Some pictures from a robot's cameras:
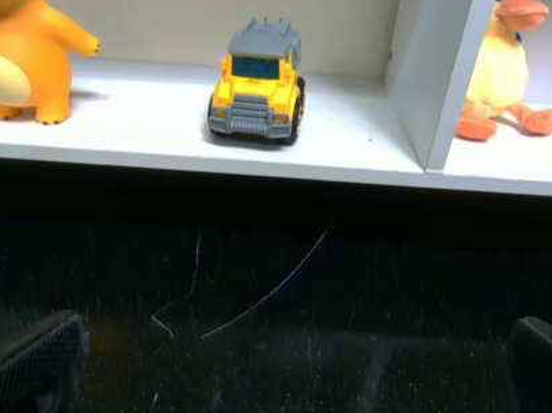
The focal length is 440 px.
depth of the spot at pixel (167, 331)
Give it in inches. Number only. 11.2
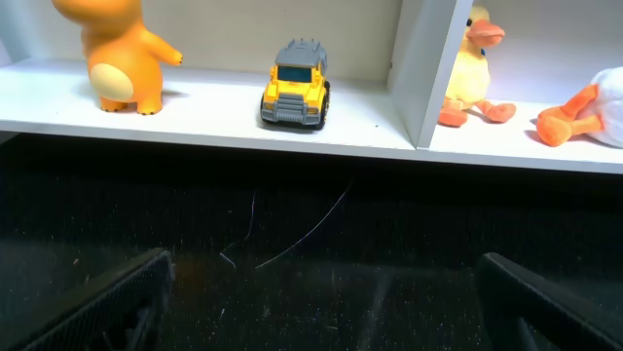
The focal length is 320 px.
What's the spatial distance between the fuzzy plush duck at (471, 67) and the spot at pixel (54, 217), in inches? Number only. 18.1
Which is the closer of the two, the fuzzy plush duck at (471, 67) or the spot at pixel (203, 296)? spot at pixel (203, 296)
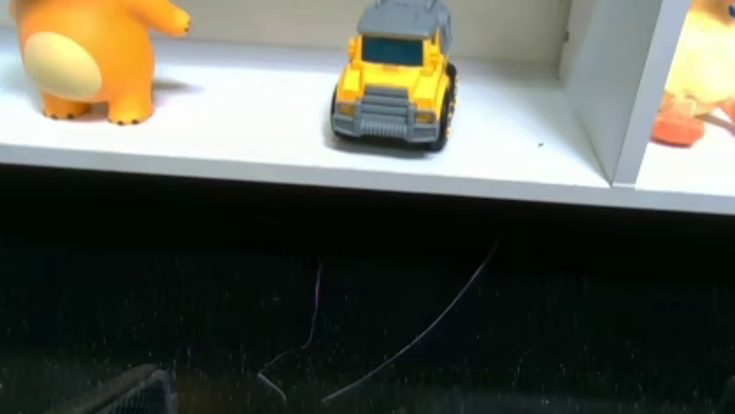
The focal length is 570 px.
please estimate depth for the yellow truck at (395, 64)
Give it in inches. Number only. 11.6
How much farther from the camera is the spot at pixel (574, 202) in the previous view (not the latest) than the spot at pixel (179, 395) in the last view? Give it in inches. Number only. 4.2
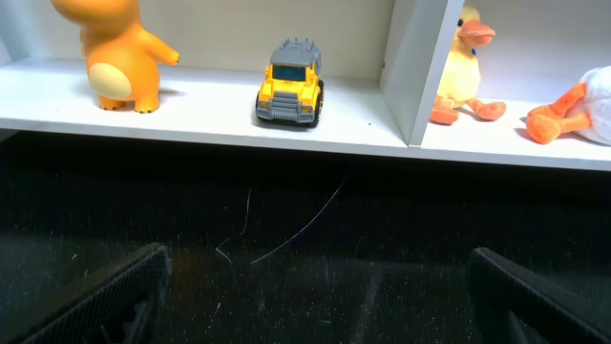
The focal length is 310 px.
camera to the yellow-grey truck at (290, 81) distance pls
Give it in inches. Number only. 11.5
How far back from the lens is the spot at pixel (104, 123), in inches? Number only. 11.8
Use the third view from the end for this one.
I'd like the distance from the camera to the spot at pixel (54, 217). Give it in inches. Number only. 12.6
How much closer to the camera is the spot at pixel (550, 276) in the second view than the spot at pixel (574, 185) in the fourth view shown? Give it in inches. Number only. 4.8
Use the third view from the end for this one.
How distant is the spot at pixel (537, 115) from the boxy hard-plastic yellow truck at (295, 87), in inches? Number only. 12.1
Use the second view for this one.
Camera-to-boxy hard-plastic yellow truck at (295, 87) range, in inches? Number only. 11.4
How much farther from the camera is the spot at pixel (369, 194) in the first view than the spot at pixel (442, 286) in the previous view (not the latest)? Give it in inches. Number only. 3.2
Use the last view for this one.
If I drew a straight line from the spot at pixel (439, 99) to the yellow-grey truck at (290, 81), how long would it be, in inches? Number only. 6.8
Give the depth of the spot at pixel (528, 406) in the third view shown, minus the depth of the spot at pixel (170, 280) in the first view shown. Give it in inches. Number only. -1.8
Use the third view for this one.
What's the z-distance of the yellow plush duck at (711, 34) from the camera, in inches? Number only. 12.6
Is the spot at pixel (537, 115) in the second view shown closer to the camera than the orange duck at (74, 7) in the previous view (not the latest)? no
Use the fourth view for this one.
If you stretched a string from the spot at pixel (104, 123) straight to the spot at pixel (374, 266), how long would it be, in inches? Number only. 11.6
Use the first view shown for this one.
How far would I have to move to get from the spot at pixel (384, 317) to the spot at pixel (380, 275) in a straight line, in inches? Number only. 1.7
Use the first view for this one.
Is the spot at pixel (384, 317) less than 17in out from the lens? yes
